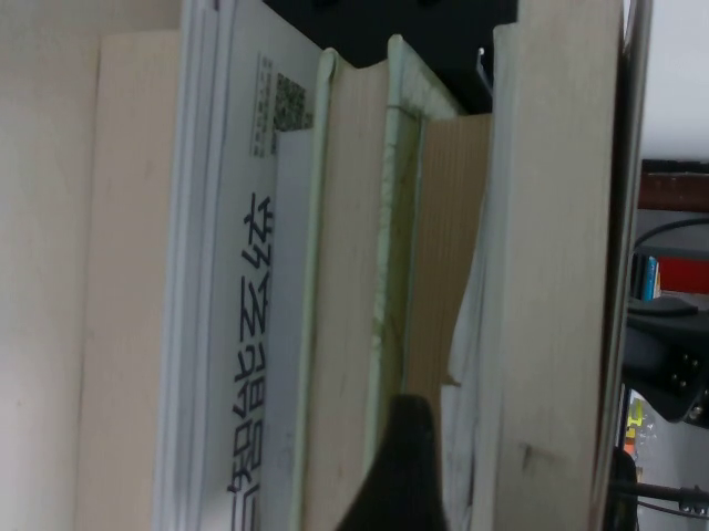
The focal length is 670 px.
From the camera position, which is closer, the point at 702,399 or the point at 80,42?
the point at 80,42

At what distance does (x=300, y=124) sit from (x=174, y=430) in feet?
0.31

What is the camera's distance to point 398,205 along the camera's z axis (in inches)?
7.08

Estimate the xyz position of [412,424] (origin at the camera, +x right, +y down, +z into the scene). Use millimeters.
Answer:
(9, 22, 98)

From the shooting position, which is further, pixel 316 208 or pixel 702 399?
pixel 702 399

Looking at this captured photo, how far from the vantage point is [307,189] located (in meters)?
0.18

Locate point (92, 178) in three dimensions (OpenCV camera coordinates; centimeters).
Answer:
(-7.2, -2.7, 18.9)

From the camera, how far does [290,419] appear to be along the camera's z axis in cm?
19.2

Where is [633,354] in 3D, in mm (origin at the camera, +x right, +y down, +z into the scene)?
(143, 41, 341)

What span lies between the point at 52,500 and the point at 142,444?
0.104 ft

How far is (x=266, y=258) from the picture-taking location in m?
0.19

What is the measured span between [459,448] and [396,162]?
8.0 cm

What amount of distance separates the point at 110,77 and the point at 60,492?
11.5cm

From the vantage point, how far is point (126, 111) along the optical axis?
182 millimetres

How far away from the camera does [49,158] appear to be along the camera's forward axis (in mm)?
175

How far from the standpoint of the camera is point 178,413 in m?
0.17

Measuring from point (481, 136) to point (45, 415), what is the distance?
0.14 metres

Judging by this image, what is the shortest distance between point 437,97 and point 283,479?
0.12 m

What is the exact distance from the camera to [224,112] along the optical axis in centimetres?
16.5

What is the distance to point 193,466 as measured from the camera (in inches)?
6.67
